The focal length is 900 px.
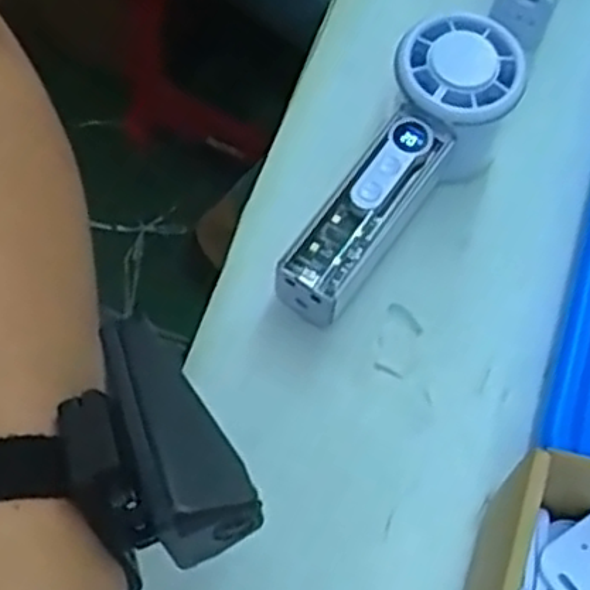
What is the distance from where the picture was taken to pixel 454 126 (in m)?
0.39

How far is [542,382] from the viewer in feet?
1.29

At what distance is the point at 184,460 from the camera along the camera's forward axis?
0.801 ft

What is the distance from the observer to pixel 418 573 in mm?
350

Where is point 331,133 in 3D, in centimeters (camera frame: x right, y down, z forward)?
(1.9, -7.9, 45.0)

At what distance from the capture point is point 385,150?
0.39 meters

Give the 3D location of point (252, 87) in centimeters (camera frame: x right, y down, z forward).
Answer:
(-5.5, -27.8, 123.0)

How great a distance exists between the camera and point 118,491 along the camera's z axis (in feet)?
0.79

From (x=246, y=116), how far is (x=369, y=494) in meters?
0.96

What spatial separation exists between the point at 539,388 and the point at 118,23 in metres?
1.06

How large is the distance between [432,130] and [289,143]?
0.268 feet

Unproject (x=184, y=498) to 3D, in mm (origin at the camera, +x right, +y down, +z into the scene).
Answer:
(-28, 53, 233)

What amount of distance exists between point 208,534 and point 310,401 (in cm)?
14.5

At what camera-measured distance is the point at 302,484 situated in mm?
368

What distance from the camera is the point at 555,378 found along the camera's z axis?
1.299ft

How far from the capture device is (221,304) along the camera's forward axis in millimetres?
401

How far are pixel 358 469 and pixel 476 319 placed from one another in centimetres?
8.8
